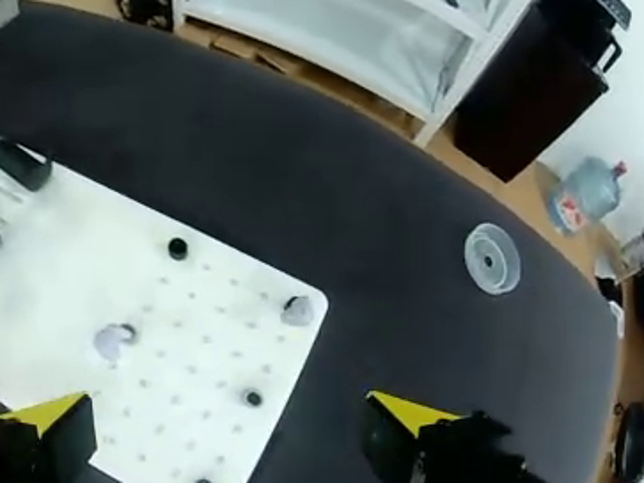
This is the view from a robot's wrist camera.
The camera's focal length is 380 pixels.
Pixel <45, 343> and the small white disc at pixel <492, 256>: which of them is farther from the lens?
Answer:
My answer is the small white disc at pixel <492, 256>.
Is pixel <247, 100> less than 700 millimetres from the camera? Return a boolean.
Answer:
true
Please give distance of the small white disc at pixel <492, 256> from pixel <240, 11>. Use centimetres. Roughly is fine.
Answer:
Roughly 147 centimetres.
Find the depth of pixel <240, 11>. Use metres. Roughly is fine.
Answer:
Estimated at 1.33 metres.
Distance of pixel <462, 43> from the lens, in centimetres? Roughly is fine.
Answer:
Maybe 148 centimetres.
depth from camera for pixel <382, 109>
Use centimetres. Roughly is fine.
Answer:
Depth: 152 centimetres.
